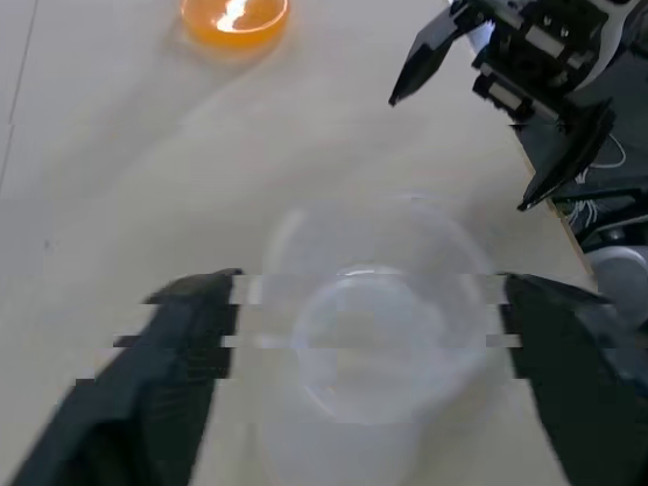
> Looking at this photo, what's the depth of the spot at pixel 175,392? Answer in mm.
66 mm
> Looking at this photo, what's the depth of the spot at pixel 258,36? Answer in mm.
406 mm
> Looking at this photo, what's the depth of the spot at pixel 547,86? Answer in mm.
253 mm
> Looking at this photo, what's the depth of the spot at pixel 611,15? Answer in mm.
217 mm
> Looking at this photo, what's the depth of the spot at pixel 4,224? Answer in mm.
305 mm
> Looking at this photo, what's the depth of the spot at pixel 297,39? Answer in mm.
417 mm
